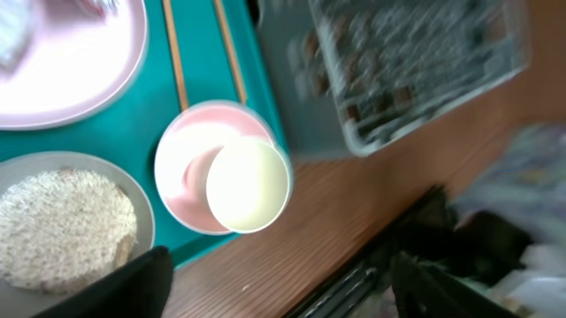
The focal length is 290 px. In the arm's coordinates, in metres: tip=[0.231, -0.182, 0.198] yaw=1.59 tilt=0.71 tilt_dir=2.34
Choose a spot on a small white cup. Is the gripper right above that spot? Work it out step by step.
Small white cup: pixel (248, 184)
Going straight down, the gripper lands at: (171, 199)
Gap right in the image: about 0.083 m
Gap up in the image: about 0.008 m
Image right, in the arm's axes = (cos(yaw), sin(yaw)) = (cos(1.59), sin(1.59)) = (-0.019, 1.000)
Image up, in the arm's axes = (-sin(yaw), cos(yaw)) = (-1.000, -0.019)
Move = gap right * image right + gap up * image up = 0.083 * (-0.019, 1.000) + 0.008 * (-1.000, -0.019) = (-0.010, 0.083) m
Target = tip + move = (0.231, -0.182) + (-0.010, 0.083) = (0.221, -0.099) m
Distance to move = sqrt((-0.010)^2 + 0.083^2) = 0.084 m
Lined up (within 0.02 m)? 0.084 >= 0.02, so no
